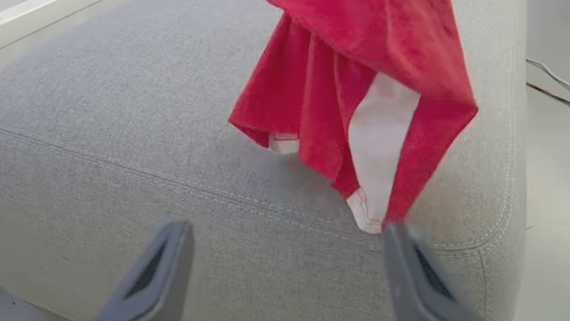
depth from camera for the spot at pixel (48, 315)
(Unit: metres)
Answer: 0.616 m
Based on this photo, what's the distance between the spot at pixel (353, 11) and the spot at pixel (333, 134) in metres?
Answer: 0.086 m
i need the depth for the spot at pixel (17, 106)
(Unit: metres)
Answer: 0.428 m
